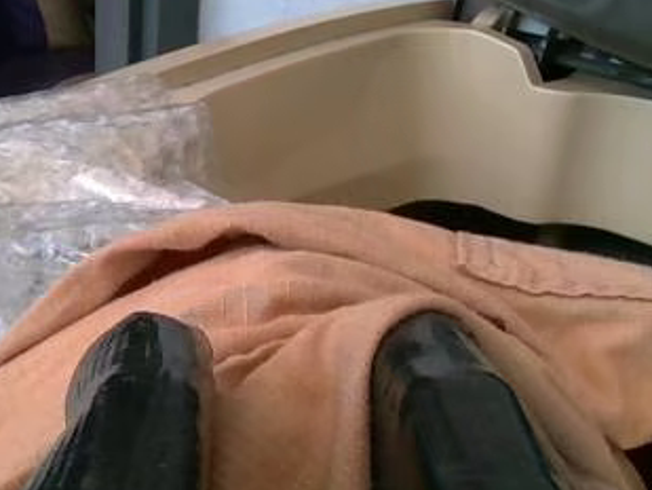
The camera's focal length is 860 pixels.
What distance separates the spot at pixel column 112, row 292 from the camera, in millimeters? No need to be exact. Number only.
138
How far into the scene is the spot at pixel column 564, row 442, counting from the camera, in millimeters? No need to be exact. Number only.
114
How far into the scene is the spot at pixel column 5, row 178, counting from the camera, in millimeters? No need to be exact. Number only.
215
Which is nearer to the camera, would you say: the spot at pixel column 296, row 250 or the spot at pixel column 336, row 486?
spot at pixel column 336, row 486
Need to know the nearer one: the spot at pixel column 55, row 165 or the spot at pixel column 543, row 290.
spot at pixel column 543, row 290
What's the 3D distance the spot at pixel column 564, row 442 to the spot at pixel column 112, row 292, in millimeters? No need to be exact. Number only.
72
